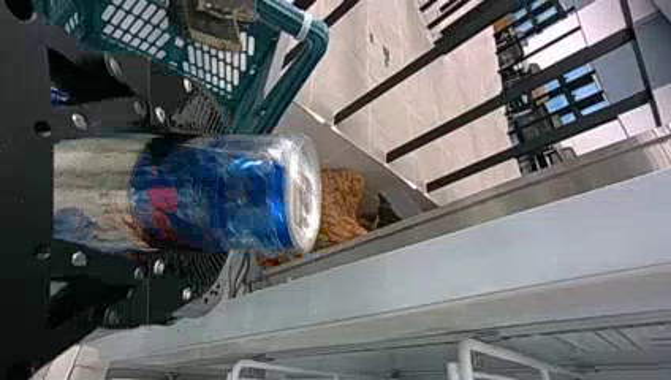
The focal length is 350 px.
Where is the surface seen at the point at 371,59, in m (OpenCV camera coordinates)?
(0.143, -0.612, 1.625)

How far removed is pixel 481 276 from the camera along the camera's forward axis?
184mm

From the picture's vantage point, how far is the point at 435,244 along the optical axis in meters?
0.21

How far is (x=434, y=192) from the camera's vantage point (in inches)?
61.42

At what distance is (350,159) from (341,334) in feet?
3.41

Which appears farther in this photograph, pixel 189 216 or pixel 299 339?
pixel 299 339

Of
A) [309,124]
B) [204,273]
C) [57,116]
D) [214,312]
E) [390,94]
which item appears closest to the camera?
[57,116]

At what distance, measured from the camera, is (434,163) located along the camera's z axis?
168.6 cm

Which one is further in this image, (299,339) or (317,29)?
(299,339)

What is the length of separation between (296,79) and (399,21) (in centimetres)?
217.1

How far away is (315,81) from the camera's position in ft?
3.97

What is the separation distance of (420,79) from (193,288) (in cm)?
198.4

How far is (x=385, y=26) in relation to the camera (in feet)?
6.33

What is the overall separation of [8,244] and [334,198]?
1167 mm

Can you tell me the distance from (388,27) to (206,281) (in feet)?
6.82

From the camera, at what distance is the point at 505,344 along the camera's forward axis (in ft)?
0.90

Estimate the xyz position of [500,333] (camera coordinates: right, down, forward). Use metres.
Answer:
(0.113, 0.102, 0.241)

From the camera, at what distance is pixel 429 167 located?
1.63m

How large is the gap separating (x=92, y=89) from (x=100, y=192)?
0.133 ft

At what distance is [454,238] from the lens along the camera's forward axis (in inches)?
7.99

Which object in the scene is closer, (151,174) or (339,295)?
(151,174)

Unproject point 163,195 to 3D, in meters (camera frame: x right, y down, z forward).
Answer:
(-0.068, 0.003, 0.131)

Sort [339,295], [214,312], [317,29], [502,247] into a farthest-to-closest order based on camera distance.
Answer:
[214,312] > [339,295] > [317,29] > [502,247]
